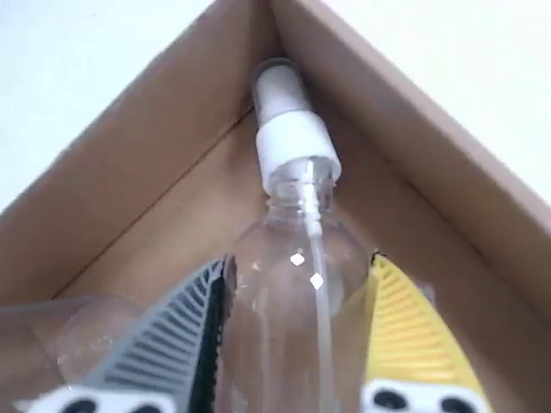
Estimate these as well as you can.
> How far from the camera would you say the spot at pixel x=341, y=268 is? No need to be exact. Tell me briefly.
It's roughly 10 centimeters from the lens.
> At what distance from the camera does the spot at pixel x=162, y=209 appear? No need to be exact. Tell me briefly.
The depth is 17 centimeters.
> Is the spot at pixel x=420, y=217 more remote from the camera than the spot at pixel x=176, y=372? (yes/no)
yes
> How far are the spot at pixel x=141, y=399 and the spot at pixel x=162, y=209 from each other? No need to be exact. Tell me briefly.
It's about 10 centimeters.
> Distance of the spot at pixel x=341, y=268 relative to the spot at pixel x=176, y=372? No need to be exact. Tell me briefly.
Close to 5 centimeters.
